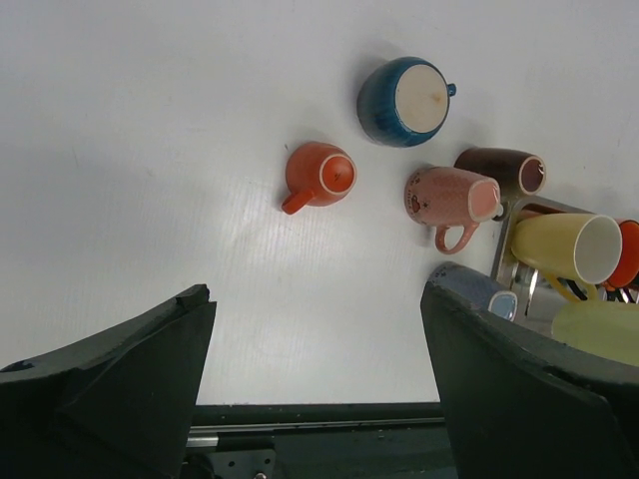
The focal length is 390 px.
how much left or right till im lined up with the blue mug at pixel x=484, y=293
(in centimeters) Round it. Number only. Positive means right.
18

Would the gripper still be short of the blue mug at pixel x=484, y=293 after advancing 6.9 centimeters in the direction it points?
Yes

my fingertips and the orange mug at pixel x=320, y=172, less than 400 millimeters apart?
Yes

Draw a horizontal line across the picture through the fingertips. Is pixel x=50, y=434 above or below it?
Below

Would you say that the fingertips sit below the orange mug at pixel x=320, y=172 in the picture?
Yes

